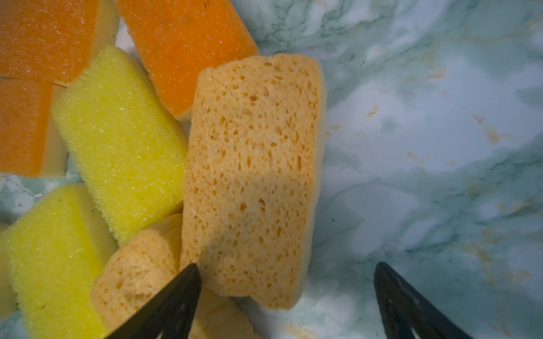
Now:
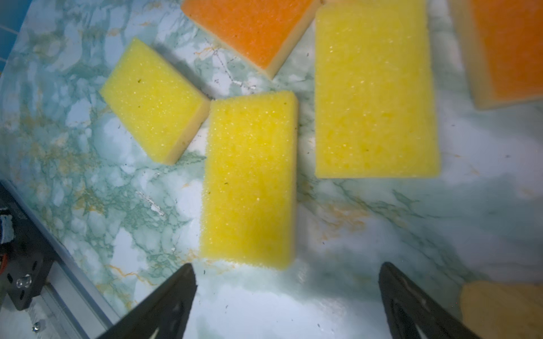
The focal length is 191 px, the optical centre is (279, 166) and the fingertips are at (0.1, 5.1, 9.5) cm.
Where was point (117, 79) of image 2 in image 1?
out of view
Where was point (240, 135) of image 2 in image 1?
[37, 252]
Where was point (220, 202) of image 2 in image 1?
[46, 329]
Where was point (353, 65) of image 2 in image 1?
[104, 137]
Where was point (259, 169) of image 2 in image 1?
[64, 273]
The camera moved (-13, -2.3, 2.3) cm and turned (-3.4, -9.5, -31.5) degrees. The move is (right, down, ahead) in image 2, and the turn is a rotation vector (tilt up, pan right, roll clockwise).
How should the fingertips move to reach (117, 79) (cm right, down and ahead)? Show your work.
Same point in image 1: out of view, so can't triangulate
Depth ≈ 20.4 cm
Right of the camera ≈ -17.5 cm
Down from the camera ≈ -8.7 cm
Offset = (right, down, depth) - fingertips = (-17.5, -8.7, 20.4) - (0.1, 5.1, 9.5) = (-17.6, -13.8, 10.9) cm
Between the fingers? no
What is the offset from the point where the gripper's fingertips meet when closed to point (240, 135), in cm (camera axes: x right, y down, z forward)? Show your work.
Same point in image 1: (37, 252)
Lens distortion: small
With the camera's turn undone = (37, 252) rotated by (3.4, 9.5, 31.5) degrees = (102, 120)
Disparity in x = 102 - 240 = -138 px
Pixels from centre = 102 - 279 = -177 px
Depth = (focal length · move right - pixels from centre · move ahead) / disparity = (191 · (-13) - (-177) · 2.3) / (-138) = (-2483 - (-407.1)) / (-138) = -2075.9 / (-138) = 15.0 cm
Right of the camera = (x - centre x) · depth / focal length = (240 - 279) · 15.0 / 191 = -3.1 cm
Down from the camera = (y - centre y) · depth / focal length = (135 - 166) · 15.0 / 191 = -2.4 cm
Offset = (right, down, depth) - fingertips = (-3.1, -2.4, 15.0) - (0.1, 5.1, 9.5) = (-3.2, -7.5, 5.5) cm
Between the fingers? no
